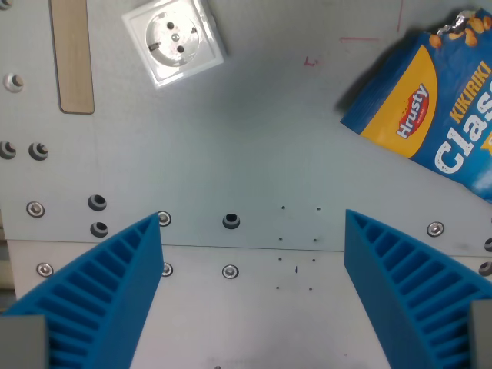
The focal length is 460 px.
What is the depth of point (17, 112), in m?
0.541
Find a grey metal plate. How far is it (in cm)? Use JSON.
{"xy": [254, 146], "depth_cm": 56.6}
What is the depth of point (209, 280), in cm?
65.5
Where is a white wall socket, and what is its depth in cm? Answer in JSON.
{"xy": [174, 37], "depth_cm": 47.1}
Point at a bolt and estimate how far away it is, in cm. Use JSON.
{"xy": [231, 221], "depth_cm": 61.5}
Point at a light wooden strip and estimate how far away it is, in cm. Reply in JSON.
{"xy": [74, 54], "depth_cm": 51.3}
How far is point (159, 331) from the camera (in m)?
0.694
